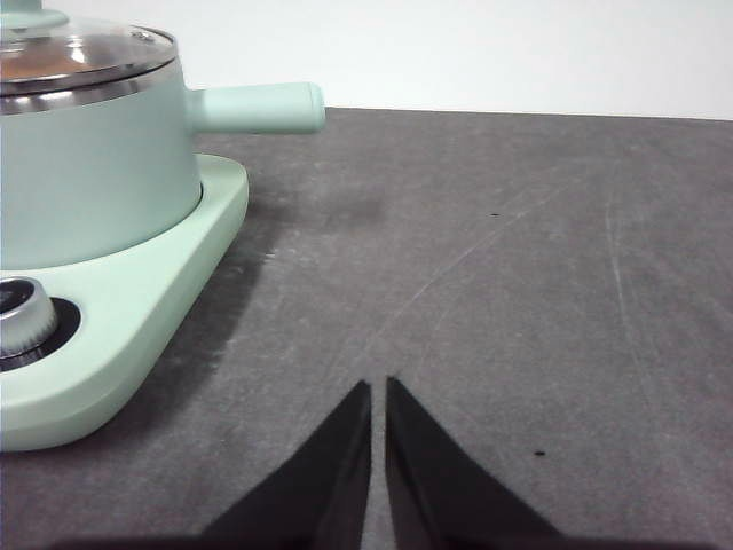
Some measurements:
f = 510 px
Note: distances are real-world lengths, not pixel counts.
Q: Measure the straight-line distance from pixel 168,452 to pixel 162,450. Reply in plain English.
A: The segment joining pixel 168,452 and pixel 162,450 has a length of 0.3 cm.
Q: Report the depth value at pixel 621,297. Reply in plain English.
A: The camera depth at pixel 621,297 is 35.0 cm.
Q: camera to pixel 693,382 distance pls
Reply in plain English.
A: The camera depth at pixel 693,382 is 28.6 cm.
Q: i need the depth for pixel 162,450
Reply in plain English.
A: The camera is separated from pixel 162,450 by 24.3 cm.
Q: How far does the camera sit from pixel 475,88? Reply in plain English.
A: Pixel 475,88 sits 67.3 cm from the camera.
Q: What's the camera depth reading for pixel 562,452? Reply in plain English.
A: The photo places pixel 562,452 at a depth of 24.7 cm.
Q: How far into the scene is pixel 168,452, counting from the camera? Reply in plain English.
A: The distance from the camera to pixel 168,452 comes out to 24.3 cm.
